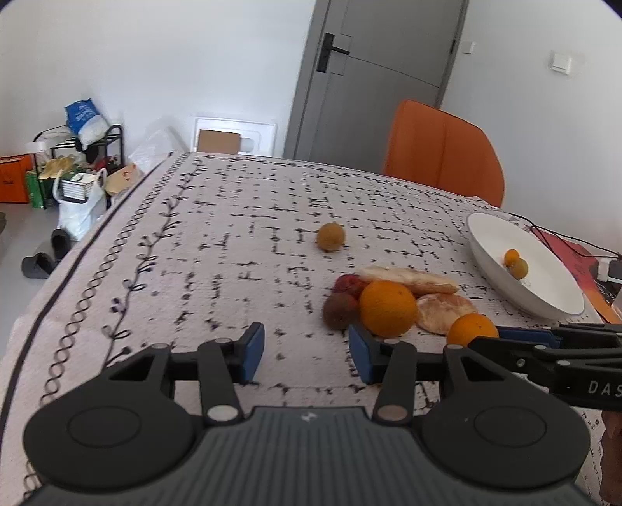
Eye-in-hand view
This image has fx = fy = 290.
Which way the patterned cloth @ (208, 248) moves to reach the brownish fruit @ (340, 311), left or right in the image: right.
the white plate @ (549, 292) is the destination; in depth from the camera, the brownish fruit @ (340, 311) goes farther
Horizontally in the image, the brownish fruit @ (340, 311) is, relative to the white plate @ (549, 292), to the left.
